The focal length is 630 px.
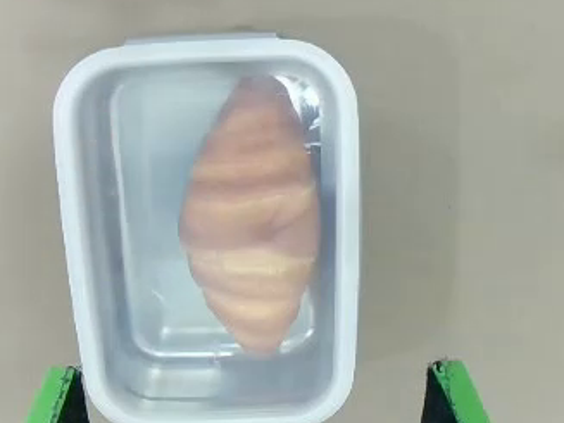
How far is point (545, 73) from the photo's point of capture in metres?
0.325

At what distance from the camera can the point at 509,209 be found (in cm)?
34.6

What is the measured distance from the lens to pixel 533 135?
0.335 meters

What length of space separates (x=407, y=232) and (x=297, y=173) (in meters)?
0.091

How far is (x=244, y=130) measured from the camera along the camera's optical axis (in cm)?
29.4

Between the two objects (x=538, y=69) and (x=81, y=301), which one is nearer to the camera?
(x=81, y=301)

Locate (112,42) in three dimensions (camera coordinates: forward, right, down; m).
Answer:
(0.308, -0.087, -0.088)

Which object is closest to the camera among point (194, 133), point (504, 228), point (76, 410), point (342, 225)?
point (76, 410)

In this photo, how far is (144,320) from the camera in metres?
0.344

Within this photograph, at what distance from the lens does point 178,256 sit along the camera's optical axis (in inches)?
13.39

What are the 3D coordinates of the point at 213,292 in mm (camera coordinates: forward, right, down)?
(308, -34, 40)

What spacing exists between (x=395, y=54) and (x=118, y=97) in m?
0.147

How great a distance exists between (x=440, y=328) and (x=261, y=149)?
0.534 feet

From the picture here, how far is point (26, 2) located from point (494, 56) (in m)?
0.252

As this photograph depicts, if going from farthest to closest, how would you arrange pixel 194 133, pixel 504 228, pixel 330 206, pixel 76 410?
pixel 504 228 > pixel 194 133 > pixel 330 206 > pixel 76 410

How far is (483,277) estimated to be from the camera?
35.7 centimetres

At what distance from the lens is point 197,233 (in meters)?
0.299

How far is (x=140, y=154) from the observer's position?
323mm

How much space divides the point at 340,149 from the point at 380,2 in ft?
0.312

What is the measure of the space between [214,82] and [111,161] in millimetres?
69

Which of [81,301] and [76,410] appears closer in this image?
[76,410]

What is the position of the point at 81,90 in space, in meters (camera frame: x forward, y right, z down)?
(0.261, -0.087, -0.053)

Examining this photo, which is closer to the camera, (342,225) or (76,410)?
(76,410)
